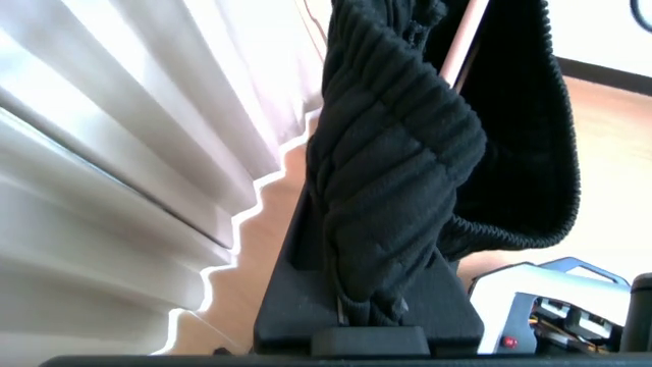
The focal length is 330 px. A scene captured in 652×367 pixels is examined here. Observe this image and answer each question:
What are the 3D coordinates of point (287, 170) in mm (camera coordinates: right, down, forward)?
(-165, -66, 1495)

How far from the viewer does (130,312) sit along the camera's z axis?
1.017m

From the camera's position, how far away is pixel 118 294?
3.073 feet

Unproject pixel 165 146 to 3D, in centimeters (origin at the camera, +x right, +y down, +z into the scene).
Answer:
(-41.5, -10.3, 86.3)

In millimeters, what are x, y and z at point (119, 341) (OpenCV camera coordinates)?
(-628, 477, 1007)

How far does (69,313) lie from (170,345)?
0.494 metres

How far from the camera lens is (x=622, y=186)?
1271 mm

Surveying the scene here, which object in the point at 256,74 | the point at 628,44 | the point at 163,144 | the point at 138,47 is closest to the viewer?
the point at 138,47

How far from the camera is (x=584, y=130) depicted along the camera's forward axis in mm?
1385

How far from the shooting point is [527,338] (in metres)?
0.885

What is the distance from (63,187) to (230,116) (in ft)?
1.544

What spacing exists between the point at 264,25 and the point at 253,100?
0.229 meters

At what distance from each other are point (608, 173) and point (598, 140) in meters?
0.156

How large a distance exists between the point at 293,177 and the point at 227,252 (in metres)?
0.426

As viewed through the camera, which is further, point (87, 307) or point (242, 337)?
point (242, 337)

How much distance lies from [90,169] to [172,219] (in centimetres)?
30.2

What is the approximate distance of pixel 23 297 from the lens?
2.362 ft

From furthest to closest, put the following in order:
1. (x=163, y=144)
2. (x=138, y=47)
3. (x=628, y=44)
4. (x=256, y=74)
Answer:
(x=628, y=44)
(x=256, y=74)
(x=163, y=144)
(x=138, y=47)

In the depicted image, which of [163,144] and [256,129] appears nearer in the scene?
[163,144]

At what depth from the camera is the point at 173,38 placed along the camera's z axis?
29.70 inches

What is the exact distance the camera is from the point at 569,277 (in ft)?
2.962

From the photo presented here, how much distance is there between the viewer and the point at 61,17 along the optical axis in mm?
568
